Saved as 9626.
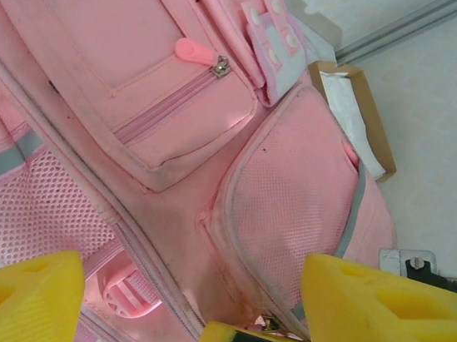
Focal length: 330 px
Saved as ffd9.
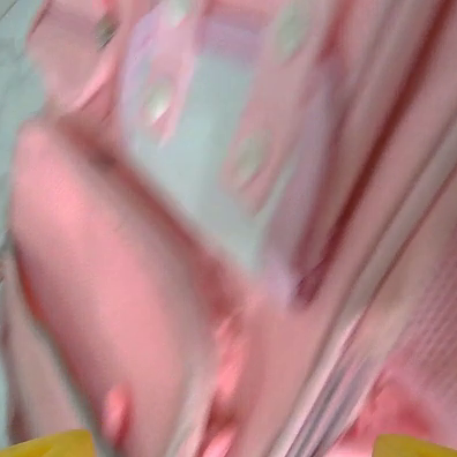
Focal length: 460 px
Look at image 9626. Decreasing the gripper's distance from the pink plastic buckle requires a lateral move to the left.
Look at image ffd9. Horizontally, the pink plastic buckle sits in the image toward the right.
